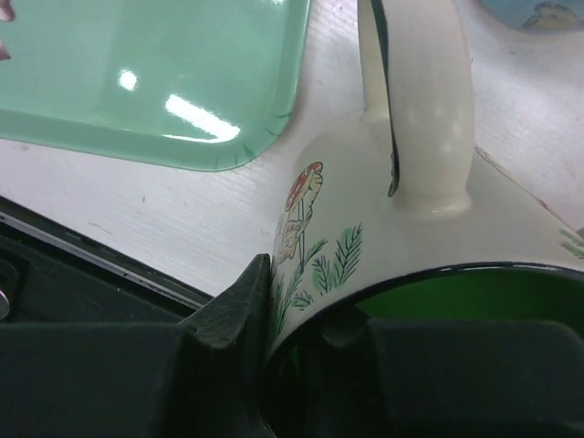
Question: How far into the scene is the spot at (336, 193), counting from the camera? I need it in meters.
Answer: 0.105 meters

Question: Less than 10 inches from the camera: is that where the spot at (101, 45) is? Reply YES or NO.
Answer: YES

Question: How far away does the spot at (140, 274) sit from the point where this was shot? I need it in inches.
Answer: 9.2 inches

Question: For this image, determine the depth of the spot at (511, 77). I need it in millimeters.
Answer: 179 millimeters

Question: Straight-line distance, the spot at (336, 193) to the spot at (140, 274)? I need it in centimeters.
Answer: 17.7 centimeters

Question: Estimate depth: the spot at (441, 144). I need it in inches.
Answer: 2.8 inches

